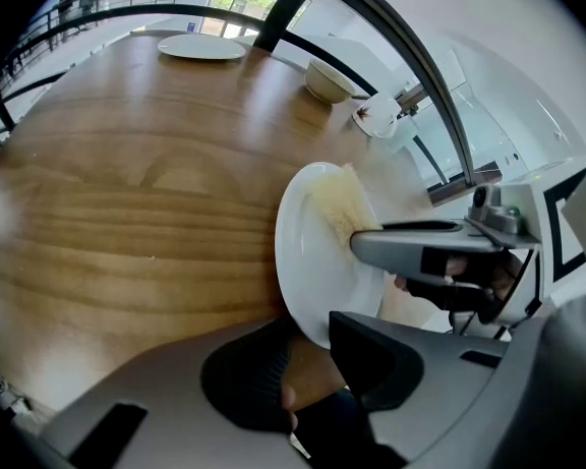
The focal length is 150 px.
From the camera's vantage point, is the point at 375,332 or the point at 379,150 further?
the point at 379,150

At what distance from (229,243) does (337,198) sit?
0.309ft

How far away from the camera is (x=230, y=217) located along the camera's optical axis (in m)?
0.108

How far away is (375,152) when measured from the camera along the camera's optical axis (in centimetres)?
28.4

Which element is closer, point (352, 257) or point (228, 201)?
point (228, 201)

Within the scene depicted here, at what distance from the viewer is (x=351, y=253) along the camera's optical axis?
13.6cm

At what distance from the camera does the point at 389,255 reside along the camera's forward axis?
0.320 ft

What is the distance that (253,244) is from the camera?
0.111 m

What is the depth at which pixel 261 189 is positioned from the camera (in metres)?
0.127

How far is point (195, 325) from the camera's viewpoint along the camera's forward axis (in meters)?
0.078

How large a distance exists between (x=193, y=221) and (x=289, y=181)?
89 mm

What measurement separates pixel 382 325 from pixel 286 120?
224 millimetres

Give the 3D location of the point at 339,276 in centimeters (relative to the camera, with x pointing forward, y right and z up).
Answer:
(12.9, 4.1, -3.7)

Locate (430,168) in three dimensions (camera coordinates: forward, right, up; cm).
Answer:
(248.9, 295.1, 149.2)

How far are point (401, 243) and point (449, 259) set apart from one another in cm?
3.2

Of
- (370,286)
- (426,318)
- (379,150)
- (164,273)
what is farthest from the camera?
(379,150)

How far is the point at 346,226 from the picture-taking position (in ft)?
0.437

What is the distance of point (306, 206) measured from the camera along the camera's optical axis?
5.12 inches

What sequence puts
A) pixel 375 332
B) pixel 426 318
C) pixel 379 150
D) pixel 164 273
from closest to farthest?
pixel 375 332
pixel 164 273
pixel 426 318
pixel 379 150

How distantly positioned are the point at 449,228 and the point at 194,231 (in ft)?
0.645

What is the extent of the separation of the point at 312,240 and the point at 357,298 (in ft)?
0.232

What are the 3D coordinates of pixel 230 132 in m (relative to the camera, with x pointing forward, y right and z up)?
(0.129, -0.060, 0.097)

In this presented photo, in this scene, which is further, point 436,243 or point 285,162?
point 285,162
